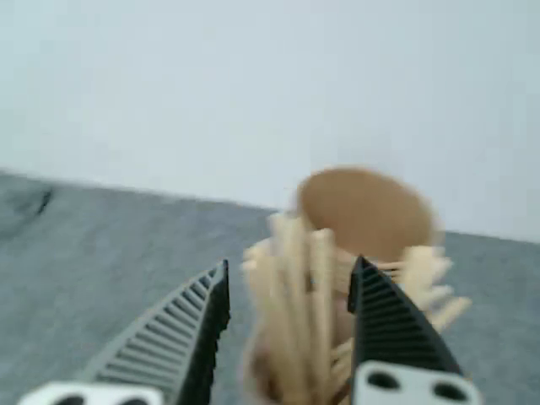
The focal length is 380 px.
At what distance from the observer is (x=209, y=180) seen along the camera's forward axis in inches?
17.01

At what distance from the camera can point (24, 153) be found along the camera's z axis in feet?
1.439

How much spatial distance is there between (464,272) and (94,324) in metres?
0.313

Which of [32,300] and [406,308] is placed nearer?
[406,308]

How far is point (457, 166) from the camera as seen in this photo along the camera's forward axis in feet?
1.279

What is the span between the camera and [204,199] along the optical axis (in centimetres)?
40.2

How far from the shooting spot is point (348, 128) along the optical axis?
37.9 centimetres

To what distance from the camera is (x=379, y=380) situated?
0.247 ft

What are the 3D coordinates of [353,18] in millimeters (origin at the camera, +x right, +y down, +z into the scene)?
(74, -145, 312)

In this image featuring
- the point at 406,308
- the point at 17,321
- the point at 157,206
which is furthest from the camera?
the point at 157,206

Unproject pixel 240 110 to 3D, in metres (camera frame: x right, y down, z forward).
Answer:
(-0.021, -0.087, 0.381)

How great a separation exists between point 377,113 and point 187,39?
18.6cm

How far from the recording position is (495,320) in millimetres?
317

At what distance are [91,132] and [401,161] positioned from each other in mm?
329

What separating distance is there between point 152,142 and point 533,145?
0.377 meters

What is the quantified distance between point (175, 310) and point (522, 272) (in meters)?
0.370

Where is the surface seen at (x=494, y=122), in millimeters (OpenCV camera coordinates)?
(212, -69, 352)

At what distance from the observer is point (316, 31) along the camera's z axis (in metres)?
0.321

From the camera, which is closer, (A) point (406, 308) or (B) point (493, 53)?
(A) point (406, 308)

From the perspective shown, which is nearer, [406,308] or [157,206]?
[406,308]

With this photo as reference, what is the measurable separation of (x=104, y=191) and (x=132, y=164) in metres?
0.058

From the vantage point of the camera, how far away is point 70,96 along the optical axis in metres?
0.392

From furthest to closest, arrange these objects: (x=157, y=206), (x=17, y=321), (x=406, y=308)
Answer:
(x=157, y=206)
(x=17, y=321)
(x=406, y=308)
